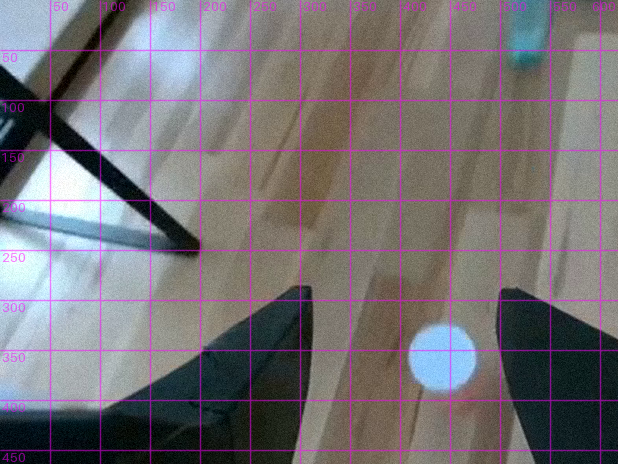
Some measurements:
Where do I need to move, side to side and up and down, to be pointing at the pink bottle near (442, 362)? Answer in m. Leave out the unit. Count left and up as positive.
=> [-0.018, -0.061]
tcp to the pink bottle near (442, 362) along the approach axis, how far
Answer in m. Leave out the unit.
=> 0.070
